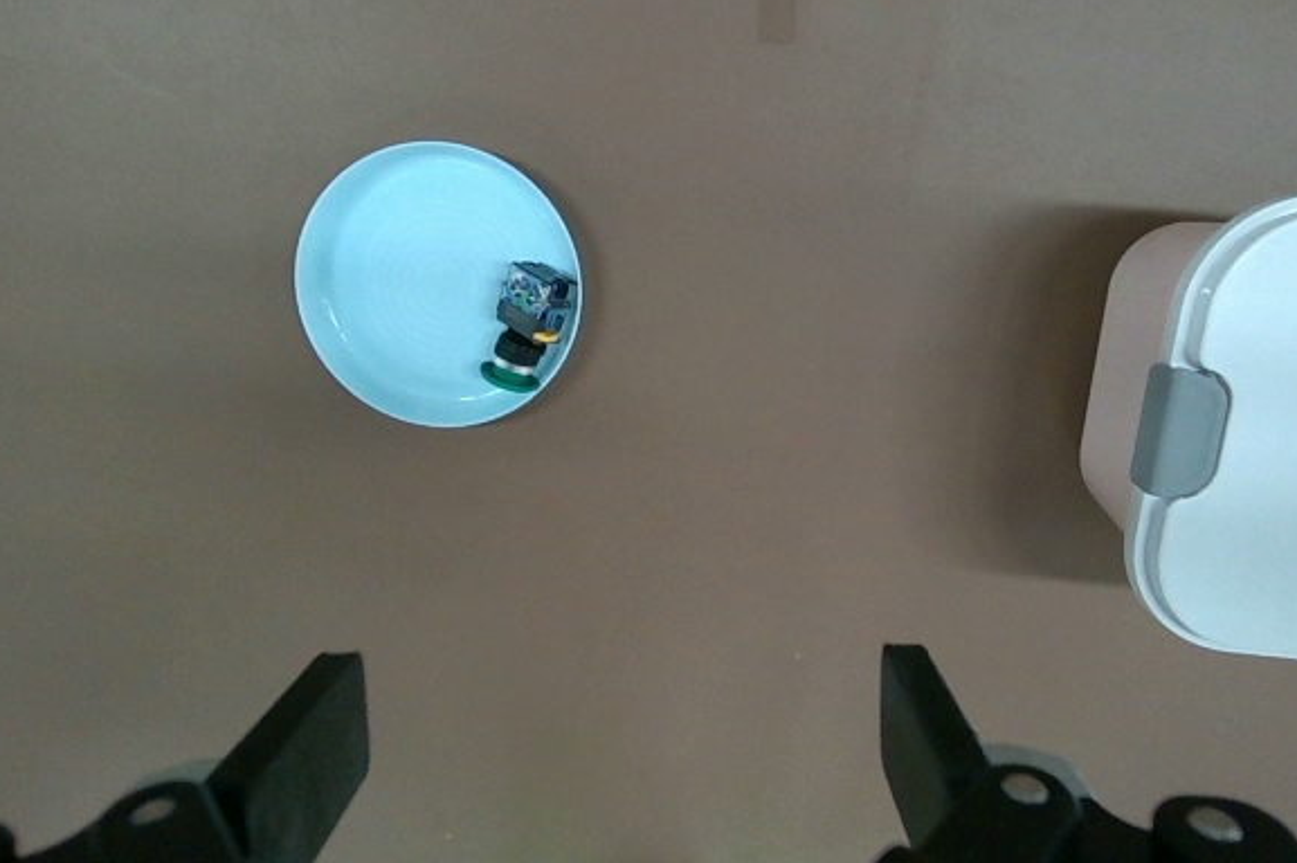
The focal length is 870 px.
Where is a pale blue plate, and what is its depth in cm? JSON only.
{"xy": [410, 243], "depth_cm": 56.7}
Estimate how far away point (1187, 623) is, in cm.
44.3
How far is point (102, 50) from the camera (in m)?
0.548
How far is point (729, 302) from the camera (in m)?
0.568
